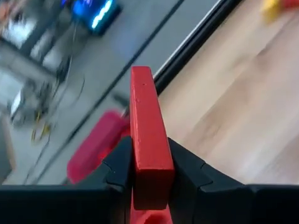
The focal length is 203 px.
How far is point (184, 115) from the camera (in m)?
0.32
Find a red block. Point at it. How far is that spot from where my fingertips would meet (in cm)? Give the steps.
Where the fingertips would meet: at (147, 149), depth ≈ 11.0 cm
Red block: at (146, 124), depth ≈ 9.8 cm
Ahead = object depth - fingertip depth = 9.8 - 11.0 = -1.2 cm
Right of the fingertips ≈ -0.1 cm
Down from the fingertips ≈ -1.4 cm
Straight-line distance = √(ahead² + right² + down²) = √((-1.2)² + (-0.1)² + (-1.4)²) = 1.8 cm
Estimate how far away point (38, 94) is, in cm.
270.1
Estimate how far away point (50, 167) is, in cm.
196.4
